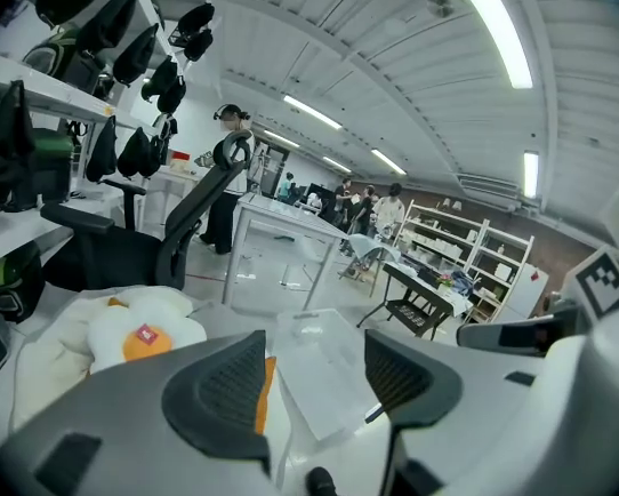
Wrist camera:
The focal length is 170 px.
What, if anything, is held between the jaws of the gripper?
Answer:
The gripper is not holding anything between its jaws.
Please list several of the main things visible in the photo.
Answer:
Office chair, cushion, tables, shelves, people, ceiling lights
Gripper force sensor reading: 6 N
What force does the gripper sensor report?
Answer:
The gripper sensor reports a force of 6 N.
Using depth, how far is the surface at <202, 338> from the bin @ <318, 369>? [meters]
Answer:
0.77
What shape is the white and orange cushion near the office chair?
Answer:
The cushion is shaped like a flower with rounded petals.
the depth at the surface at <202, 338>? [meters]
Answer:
0.44
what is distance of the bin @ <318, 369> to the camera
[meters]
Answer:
0.93
